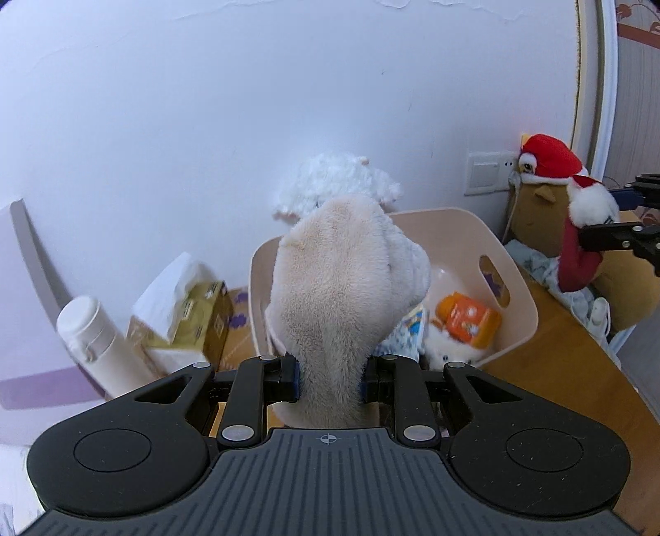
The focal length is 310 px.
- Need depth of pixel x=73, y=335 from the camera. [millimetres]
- 231 millimetres
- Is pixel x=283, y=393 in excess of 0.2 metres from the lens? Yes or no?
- No
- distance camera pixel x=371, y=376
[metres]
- 0.10 metres
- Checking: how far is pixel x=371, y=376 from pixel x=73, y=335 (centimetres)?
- 30 centimetres
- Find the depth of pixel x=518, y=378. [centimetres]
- 34 centimetres
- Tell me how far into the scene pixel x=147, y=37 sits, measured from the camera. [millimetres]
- 266 millimetres
